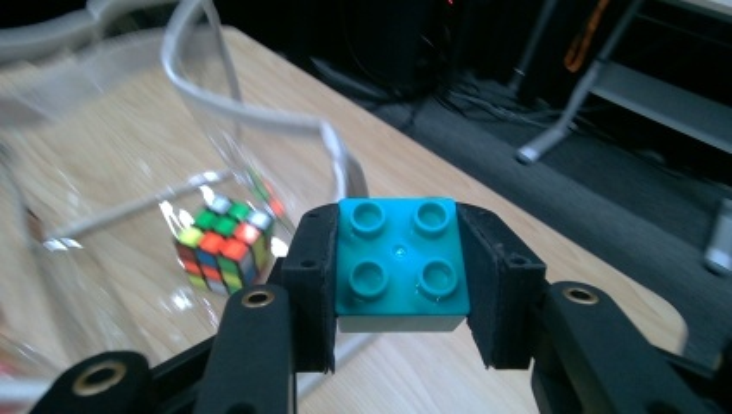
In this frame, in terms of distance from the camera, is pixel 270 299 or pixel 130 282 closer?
pixel 270 299

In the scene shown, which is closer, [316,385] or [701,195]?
[316,385]

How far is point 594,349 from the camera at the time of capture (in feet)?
0.18

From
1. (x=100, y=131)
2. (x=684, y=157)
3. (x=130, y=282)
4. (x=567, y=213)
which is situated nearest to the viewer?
(x=130, y=282)

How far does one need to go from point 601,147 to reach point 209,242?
6.870ft

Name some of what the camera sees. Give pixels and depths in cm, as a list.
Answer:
- teal four-stud building brick (403,259): 9.4 cm

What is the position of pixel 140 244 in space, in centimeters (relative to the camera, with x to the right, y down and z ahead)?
(-20.6, 3.4, 34.3)

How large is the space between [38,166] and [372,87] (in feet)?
5.46

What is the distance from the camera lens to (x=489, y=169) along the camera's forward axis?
5.379 ft

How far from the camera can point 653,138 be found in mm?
1858

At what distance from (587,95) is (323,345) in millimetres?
2185

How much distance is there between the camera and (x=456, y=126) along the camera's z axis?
6.069 ft

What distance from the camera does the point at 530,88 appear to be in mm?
2026

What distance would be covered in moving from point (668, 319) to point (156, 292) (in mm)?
480

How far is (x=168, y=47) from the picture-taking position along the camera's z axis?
205 millimetres

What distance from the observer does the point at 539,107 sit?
6.745ft

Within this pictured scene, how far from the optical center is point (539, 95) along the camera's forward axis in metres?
2.05

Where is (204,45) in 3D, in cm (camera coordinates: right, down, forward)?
(-12.7, -12.8, 29.5)
